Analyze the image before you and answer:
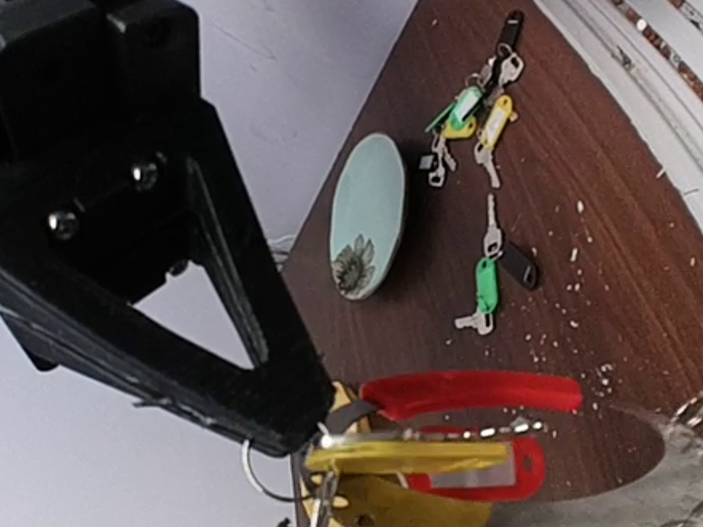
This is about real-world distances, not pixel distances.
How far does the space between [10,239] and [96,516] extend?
0.723m

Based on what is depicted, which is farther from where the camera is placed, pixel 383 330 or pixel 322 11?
pixel 322 11

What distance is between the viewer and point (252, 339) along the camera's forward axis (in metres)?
0.105

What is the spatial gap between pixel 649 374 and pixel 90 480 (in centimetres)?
72.0

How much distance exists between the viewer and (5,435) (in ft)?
2.125

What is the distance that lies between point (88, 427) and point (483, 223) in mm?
637

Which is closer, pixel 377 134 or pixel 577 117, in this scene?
pixel 577 117

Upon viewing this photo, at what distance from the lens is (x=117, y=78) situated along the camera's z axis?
0.104 m

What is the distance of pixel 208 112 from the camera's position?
0.382 ft

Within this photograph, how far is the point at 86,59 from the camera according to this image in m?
0.097

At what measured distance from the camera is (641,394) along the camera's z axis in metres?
0.276

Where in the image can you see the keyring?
(608,505)

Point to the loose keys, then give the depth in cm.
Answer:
(483, 284), 42.8 cm

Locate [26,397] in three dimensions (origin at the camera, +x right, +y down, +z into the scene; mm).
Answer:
(-495, 202, 697)

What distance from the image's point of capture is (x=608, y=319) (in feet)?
1.017

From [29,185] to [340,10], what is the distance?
622 millimetres

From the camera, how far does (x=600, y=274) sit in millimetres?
321

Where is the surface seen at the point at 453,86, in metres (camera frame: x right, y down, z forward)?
(0.104, -0.177, 0.515)

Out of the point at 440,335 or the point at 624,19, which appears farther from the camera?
the point at 440,335
